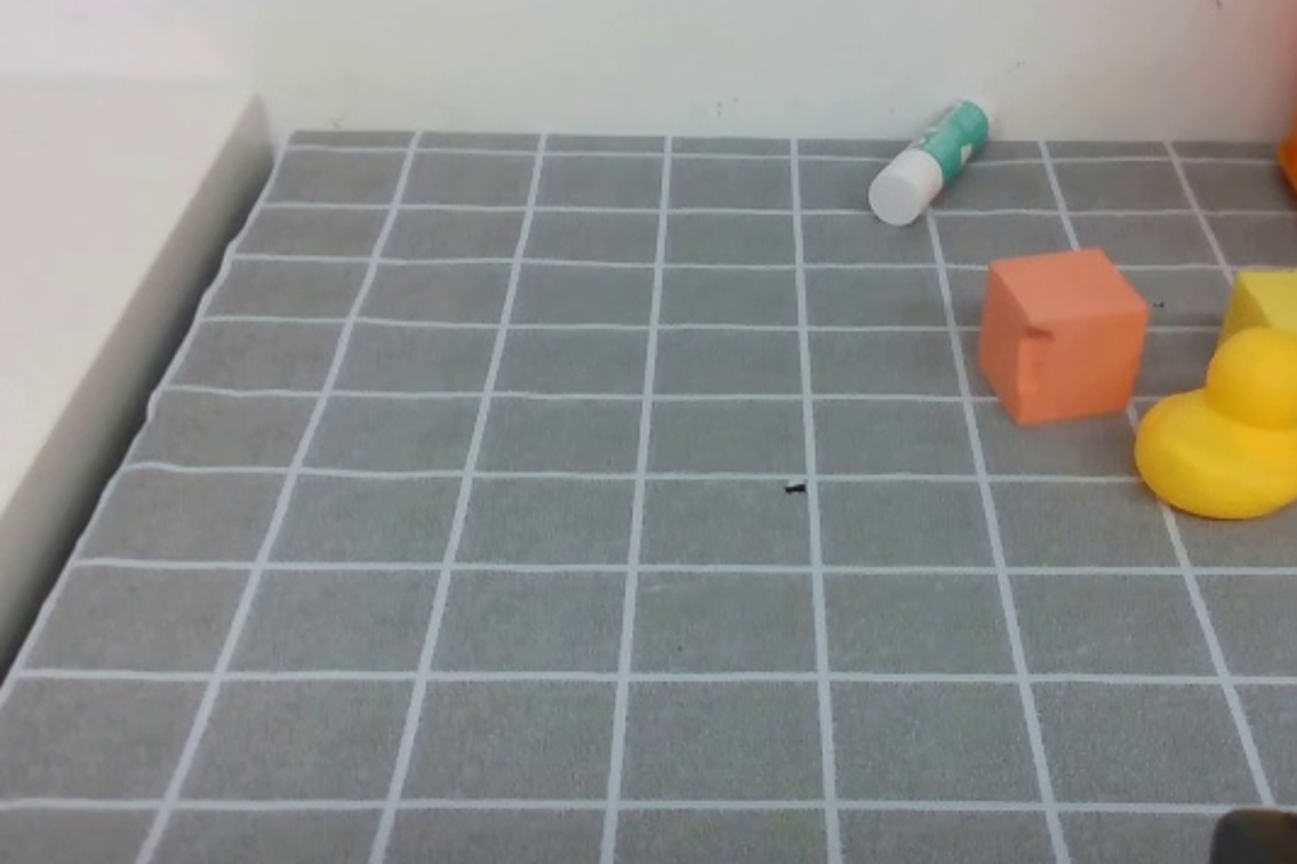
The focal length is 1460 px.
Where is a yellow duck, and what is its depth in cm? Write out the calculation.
Location: (1222, 451)
Endpoints: (1219, 518), (1234, 336)
Size in the image = sqrt((1234 - 1219)^2 + (518 - 336)^2) = 183 px
Physical size: about 5.5 cm
Distance from the camera = focal length * physical size / size in the image = 1460 * 5.5 / 183 = 43.9 cm
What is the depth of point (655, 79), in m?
0.614
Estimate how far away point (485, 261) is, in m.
0.543
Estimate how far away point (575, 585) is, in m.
0.405
